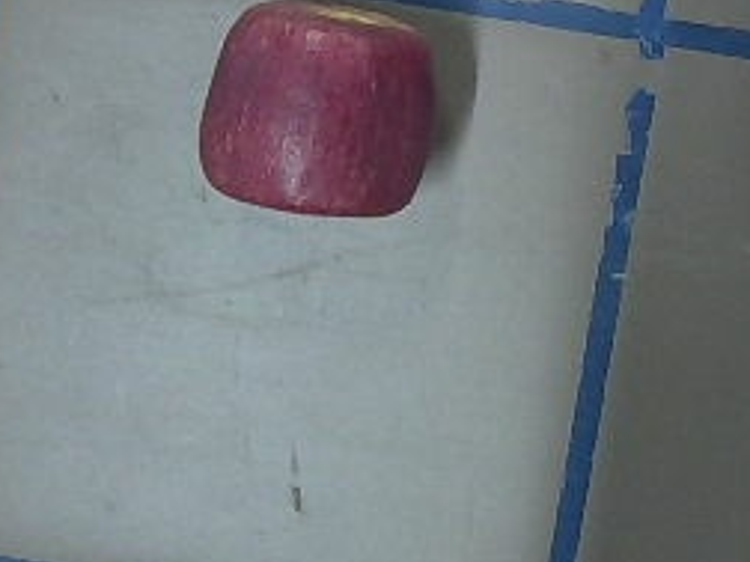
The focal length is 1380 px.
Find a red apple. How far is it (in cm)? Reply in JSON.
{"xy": [319, 108], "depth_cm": 43.2}
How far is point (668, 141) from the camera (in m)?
0.502
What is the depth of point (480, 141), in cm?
50.2
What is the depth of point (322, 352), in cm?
51.2
